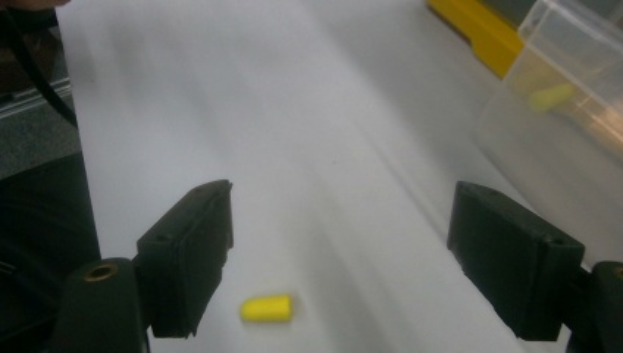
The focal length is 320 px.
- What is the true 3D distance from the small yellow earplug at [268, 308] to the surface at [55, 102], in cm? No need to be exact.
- 30 centimetres
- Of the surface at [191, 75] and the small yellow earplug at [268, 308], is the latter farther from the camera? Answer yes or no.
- no
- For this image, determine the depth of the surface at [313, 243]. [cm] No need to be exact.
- 18 centimetres
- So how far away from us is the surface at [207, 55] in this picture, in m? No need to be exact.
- 0.25 metres
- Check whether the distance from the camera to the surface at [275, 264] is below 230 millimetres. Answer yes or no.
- yes
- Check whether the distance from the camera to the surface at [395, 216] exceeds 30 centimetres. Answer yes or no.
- no
